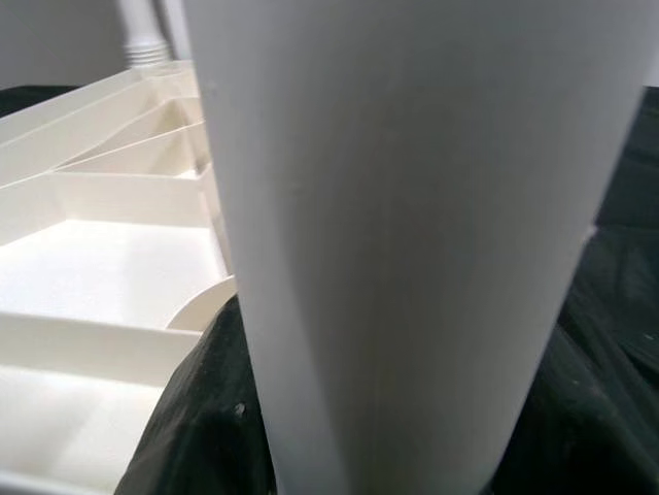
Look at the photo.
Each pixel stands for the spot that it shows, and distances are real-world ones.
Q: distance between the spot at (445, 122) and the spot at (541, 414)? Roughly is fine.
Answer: 4 centimeters
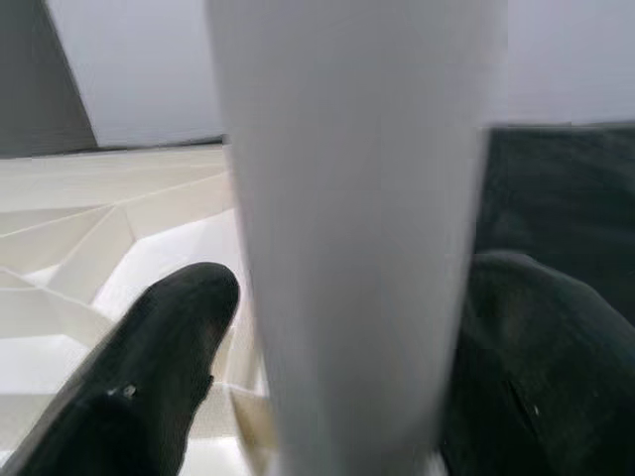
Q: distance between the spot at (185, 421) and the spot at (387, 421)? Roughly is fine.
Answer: 4 centimeters
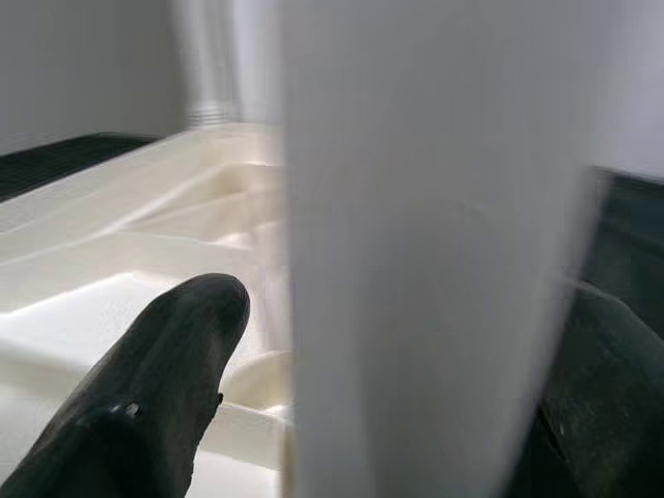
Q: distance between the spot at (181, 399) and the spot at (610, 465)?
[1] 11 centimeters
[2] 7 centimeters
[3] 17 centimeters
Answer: 2
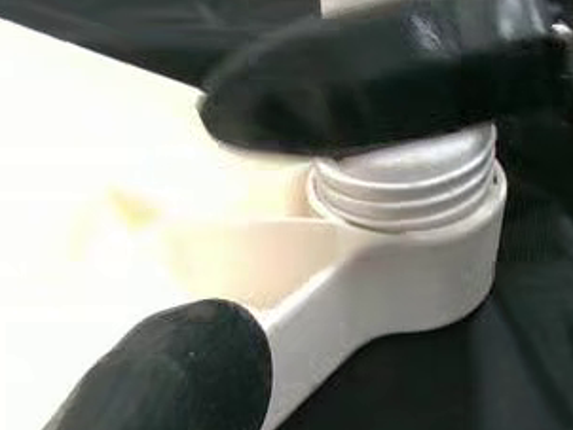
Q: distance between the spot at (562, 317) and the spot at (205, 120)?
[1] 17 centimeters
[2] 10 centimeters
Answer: 2
